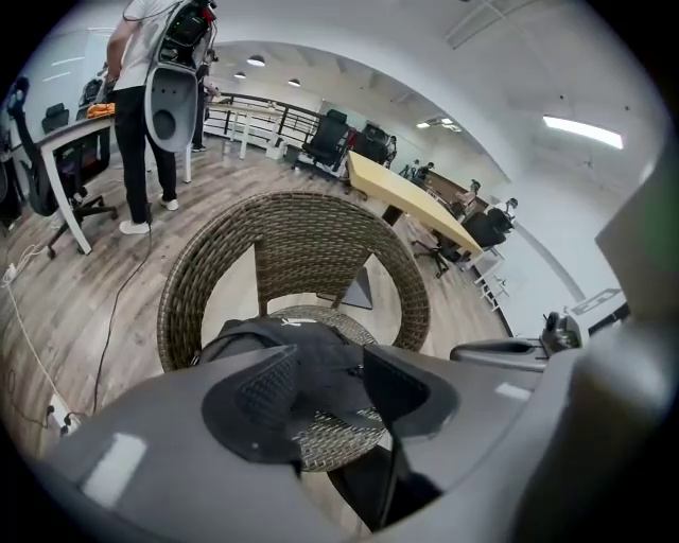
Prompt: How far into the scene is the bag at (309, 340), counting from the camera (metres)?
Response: 0.305 m.

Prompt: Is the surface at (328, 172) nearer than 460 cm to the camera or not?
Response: Yep.

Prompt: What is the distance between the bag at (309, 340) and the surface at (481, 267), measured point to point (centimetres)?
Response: 429.2 cm.

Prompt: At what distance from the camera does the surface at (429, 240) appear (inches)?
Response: 107.2 in.

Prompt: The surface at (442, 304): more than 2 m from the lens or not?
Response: Nope.

